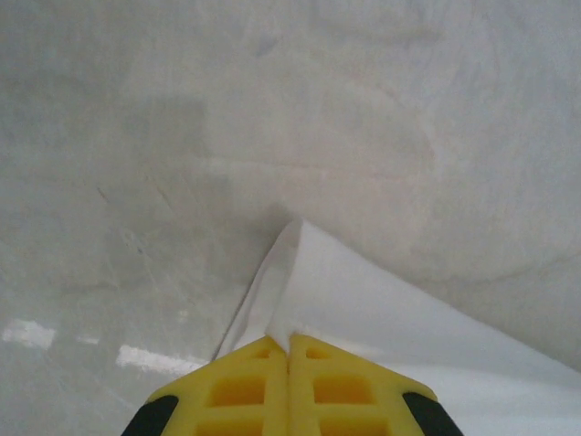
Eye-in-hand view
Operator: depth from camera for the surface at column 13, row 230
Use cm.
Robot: 13.2 centimeters
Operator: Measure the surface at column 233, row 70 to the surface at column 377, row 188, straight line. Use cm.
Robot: 8.7 centimeters
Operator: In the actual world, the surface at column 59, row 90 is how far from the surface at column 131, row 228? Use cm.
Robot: 5.6 centimeters
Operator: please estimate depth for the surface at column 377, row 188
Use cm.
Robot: 17.8 centimeters
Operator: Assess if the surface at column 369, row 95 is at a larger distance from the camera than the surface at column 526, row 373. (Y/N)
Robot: N
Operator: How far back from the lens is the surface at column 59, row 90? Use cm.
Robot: 12.7 centimeters
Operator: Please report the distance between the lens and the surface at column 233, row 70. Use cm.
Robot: 14.4 centimeters
